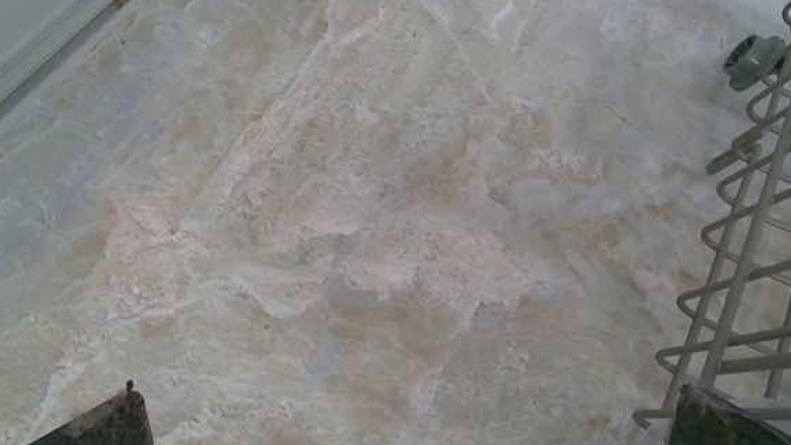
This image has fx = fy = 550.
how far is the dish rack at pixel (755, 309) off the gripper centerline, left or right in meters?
0.194 m right.
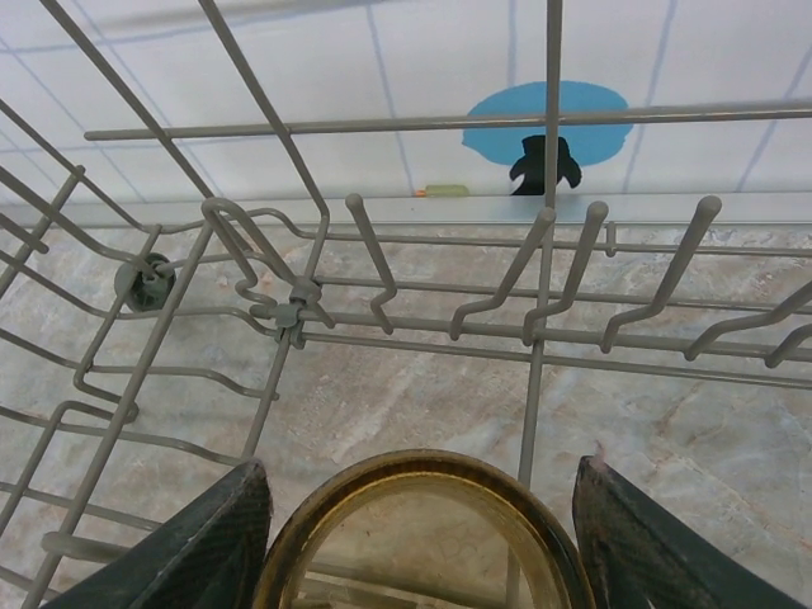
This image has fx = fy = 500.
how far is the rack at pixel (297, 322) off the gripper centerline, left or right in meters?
0.054 m left.
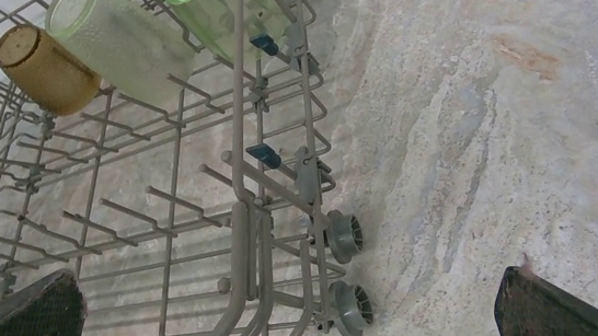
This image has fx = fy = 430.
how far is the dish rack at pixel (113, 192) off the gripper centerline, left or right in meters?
0.185 m left.
